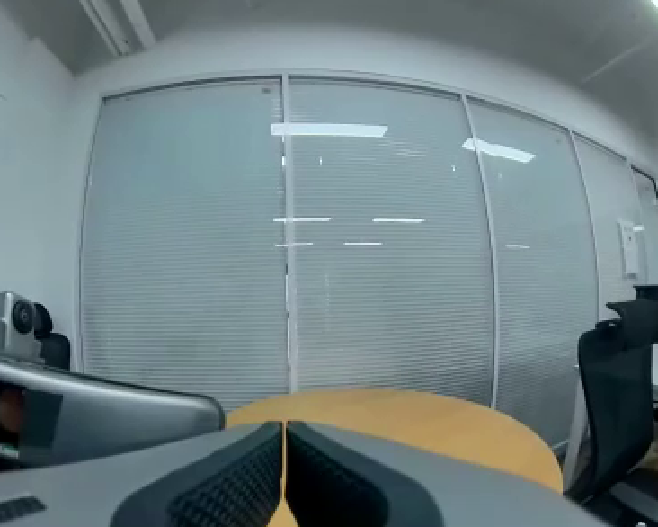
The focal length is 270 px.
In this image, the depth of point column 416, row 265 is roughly 1.32 m.
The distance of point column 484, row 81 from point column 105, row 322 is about 2.65 m.
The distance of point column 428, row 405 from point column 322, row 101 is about 1.49 m.
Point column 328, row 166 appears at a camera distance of 1.30 m.
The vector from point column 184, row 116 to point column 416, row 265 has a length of 1.40 m.
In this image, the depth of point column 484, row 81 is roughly 1.56 m.
